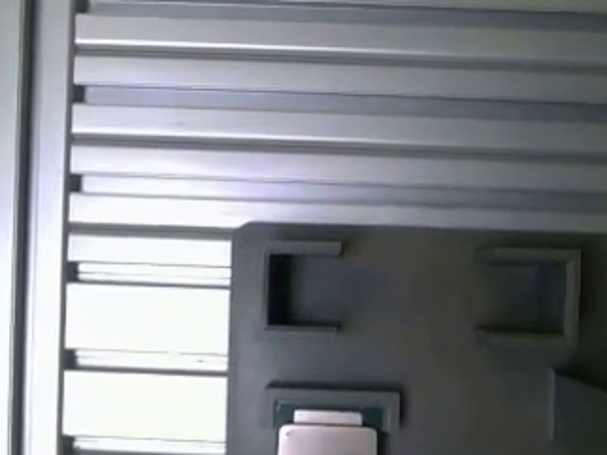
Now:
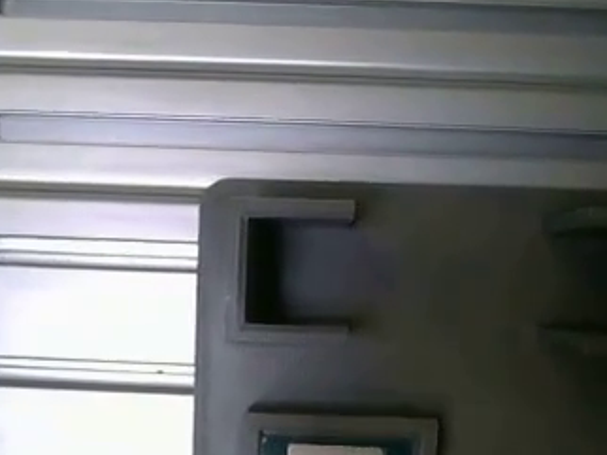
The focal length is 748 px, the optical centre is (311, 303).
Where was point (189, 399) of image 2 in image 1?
[224, 380]
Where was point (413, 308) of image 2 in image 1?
[384, 315]
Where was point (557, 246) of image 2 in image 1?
[486, 270]
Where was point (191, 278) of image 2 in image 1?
[226, 293]
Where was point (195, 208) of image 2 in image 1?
[228, 243]
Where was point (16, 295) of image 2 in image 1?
[97, 305]
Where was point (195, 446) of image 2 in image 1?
[228, 414]
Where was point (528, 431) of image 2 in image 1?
[466, 402]
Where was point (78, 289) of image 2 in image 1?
[143, 301]
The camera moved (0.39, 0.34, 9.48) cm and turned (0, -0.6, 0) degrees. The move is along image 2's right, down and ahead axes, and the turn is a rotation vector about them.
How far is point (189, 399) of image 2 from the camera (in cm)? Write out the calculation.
Same point in image 1: (224, 380)
Lens distortion: small
Without the rotation = (224, 380) rotated by (0, 0.6, 0) degrees = (232, 380)
Parallax in x = 232 − 189 = 43 px
Pixels from centre = 232 − 311 = -79 px
Depth = (focal length × move right − pixels from centre × move ahead) / parallax = (748 × 0.39 − (-79) × 9.48) / 43 = (291.72 − (-748.92)) / 43 = 1040.64 / 43 = 24.2 cm
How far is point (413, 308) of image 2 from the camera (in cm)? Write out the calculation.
Same point in image 1: (384, 315)
Lens distortion: small
Without the rotation = (384, 315) rotated by (0, 0.6, 0) degrees = (392, 315)
Parallax in x = 392 − 413 = -21 px
Pixels from centre = 392 − 311 = 81 px
Depth = (focal length × move right − pixels from centre × move ahead) / parallax = (748 × 0.39 − 81 × 9.48) / (-21) = (291.72 − 767.88) / (-21) = -476.16 / (-21) = 22.7 cm
